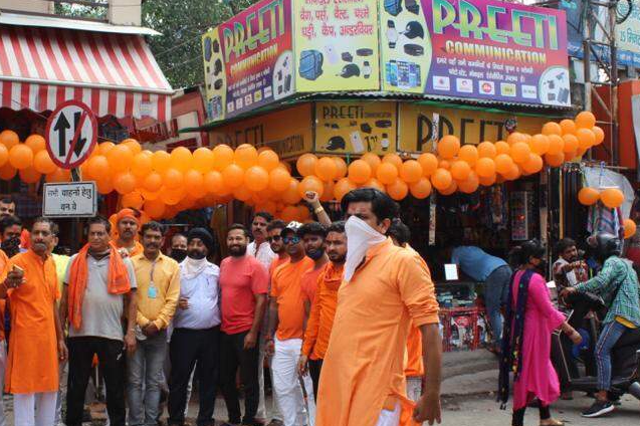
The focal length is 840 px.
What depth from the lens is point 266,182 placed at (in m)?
9.47

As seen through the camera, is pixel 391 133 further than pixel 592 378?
Yes

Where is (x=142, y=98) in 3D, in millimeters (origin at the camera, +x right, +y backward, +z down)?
(-2166, -10043, -1391)

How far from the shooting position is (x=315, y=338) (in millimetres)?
6250

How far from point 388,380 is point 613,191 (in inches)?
362

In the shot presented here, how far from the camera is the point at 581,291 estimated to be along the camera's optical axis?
8.92m

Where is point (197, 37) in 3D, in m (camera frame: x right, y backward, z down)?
(-3.07, -20.77, -4.40)

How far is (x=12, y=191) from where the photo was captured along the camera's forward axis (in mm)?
10607

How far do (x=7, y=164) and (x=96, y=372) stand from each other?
254cm

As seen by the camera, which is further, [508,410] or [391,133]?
[391,133]

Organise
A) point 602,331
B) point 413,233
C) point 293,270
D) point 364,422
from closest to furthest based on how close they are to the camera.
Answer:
point 364,422, point 293,270, point 602,331, point 413,233

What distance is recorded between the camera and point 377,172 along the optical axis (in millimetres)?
10017

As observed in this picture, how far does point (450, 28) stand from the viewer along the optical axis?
36.2 feet

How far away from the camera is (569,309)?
32.3ft

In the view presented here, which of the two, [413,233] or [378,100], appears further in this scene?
[413,233]

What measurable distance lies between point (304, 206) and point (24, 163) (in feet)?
11.1

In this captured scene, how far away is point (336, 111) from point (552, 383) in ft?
15.2

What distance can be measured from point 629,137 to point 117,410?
9841 millimetres

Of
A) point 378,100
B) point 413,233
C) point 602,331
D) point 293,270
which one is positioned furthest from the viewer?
point 413,233

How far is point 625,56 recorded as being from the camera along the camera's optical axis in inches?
637

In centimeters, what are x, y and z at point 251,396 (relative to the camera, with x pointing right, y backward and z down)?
(-63, -764, 168)

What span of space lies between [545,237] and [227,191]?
5.14m

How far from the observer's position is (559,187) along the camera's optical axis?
12.3 metres
